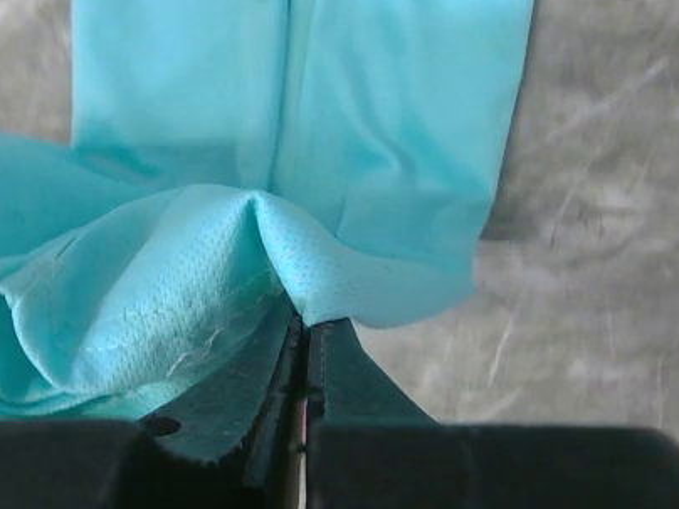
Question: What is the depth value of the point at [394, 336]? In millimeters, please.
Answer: 320 mm

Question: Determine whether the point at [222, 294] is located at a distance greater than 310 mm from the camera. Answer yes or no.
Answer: No

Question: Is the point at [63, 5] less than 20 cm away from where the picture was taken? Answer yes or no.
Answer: No

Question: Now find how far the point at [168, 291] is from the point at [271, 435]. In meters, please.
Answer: 0.069 m

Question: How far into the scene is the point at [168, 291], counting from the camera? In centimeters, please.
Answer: 13.5 cm

